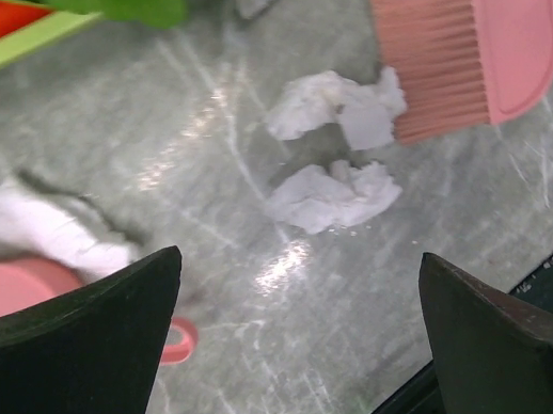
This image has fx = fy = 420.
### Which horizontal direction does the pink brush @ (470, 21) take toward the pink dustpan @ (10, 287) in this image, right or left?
left

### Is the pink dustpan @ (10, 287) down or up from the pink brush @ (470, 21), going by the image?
down

